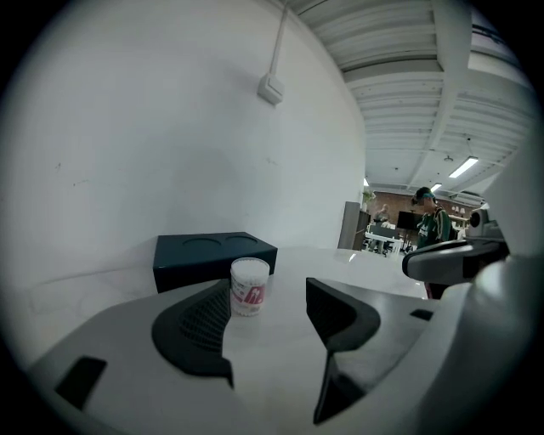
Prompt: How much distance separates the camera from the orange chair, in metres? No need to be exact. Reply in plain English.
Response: I don't see an orange chair.

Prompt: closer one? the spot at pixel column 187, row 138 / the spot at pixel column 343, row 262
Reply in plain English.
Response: Looks like the spot at pixel column 187, row 138.

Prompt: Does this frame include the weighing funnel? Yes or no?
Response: no

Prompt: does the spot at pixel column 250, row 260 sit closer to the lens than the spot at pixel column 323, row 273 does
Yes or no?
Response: yes

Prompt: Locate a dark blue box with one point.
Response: column 212, row 259

